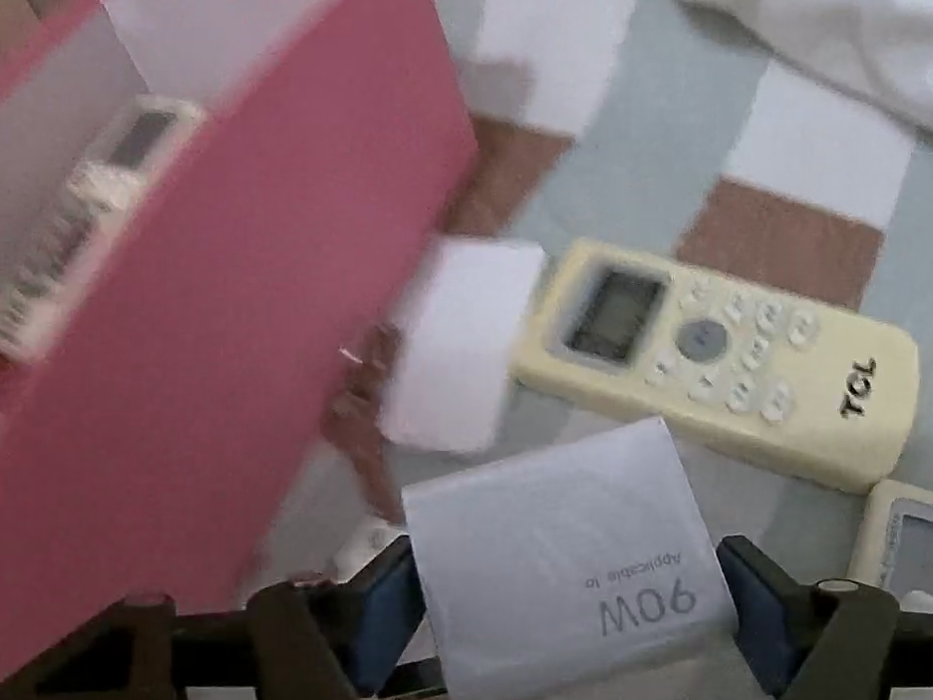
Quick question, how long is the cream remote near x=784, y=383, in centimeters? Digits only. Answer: 11.9
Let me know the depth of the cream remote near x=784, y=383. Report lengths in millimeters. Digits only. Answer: 208
